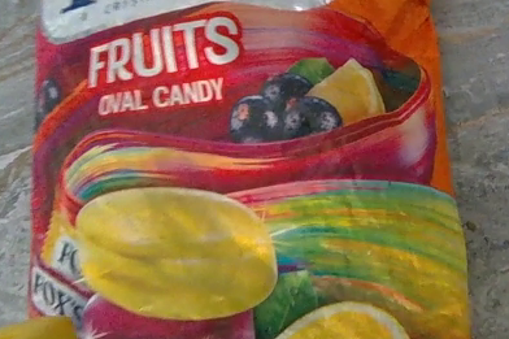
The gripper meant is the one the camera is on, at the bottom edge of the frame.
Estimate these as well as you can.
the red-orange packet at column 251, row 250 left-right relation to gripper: Left
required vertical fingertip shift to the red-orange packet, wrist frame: 0.3 cm up
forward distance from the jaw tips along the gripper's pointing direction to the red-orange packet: 2.2 cm
